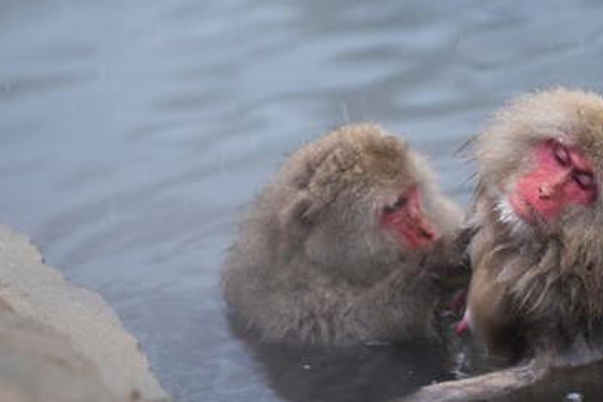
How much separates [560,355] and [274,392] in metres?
1.04

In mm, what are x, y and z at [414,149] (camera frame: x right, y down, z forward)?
(454, -209, 4905)

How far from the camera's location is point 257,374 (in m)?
4.45

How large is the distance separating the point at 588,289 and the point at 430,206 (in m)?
1.07

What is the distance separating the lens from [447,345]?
14.6ft

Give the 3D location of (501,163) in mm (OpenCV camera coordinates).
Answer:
(646, -120, 3917)

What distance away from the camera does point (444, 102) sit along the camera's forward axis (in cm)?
654

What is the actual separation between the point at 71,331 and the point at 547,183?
148cm

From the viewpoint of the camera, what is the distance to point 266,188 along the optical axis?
4.85m

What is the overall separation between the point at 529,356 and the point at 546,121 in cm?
80

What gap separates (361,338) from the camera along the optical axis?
173 inches

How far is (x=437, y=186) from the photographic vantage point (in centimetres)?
492

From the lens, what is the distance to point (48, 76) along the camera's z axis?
7956mm

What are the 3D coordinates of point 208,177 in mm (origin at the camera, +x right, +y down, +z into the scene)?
(-474, -122, 6311)

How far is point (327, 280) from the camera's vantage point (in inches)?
179

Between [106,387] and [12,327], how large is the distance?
300 mm

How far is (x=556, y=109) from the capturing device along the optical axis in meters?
3.76

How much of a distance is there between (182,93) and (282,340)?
317cm
